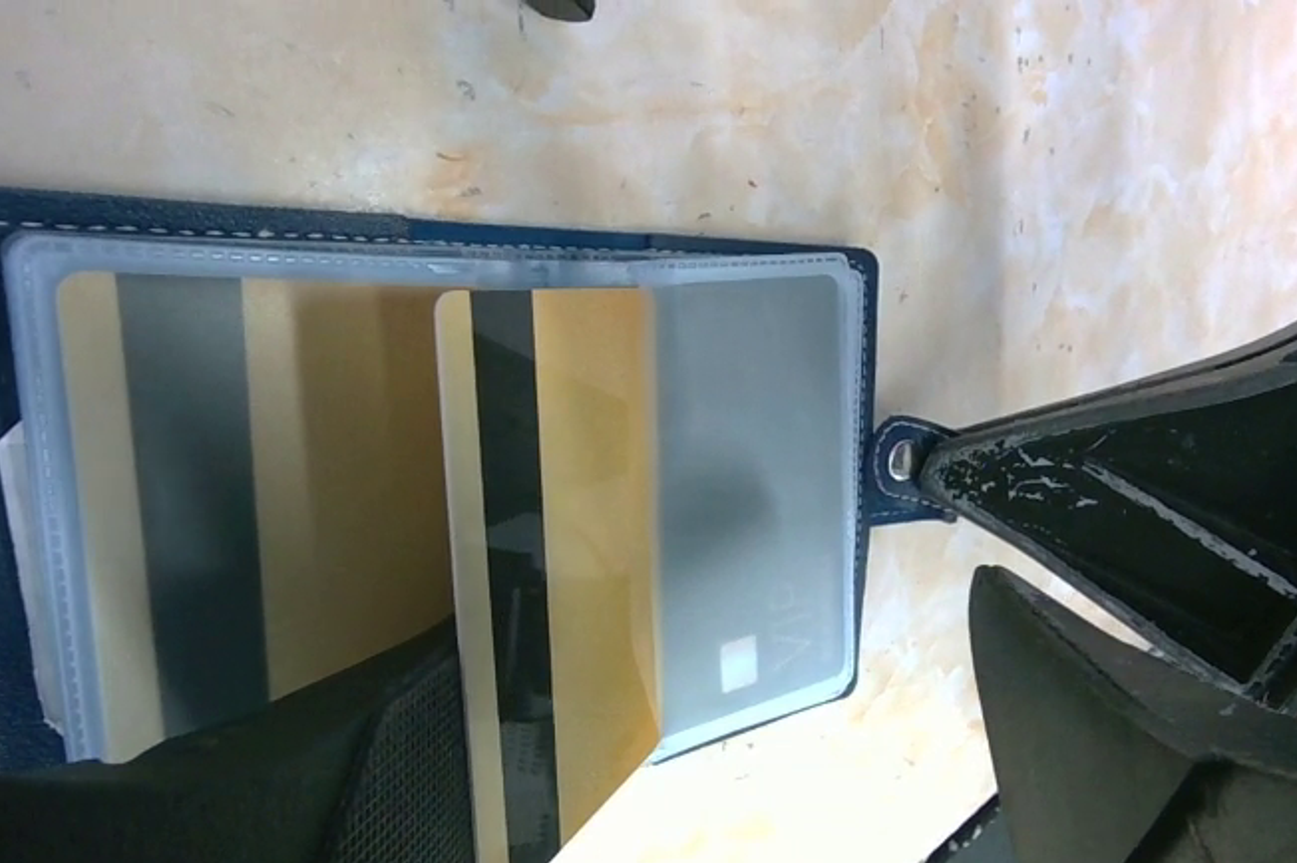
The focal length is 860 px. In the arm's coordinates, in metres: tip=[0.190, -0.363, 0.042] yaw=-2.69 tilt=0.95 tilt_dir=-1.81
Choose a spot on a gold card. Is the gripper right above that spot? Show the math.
Gold card: at (299, 458)
Where the gripper would land: (691, 565)
Gap right in the picture ≈ -0.067 m
Gap up in the picture ≈ 0.028 m
Picture right, in the arm's axes = (cos(yaw), sin(yaw)) = (cos(-2.69), sin(-2.69)) = (-0.900, -0.436)
Picture up, in the arm's axes = (-sin(yaw), cos(yaw)) = (0.436, -0.900)
Move = gap right × picture right + gap up × picture up = -0.067 × (-0.900, -0.436) + 0.028 × (0.436, -0.900) = (0.073, 0.004) m
Target = tip + move = (0.190, -0.363) + (0.073, 0.004) = (0.263, -0.359) m
Length of the move = √(0.073² + 0.004²) = 0.073 m
Lined up (within 0.02 m)? 0.073 ≥ 0.02, so no
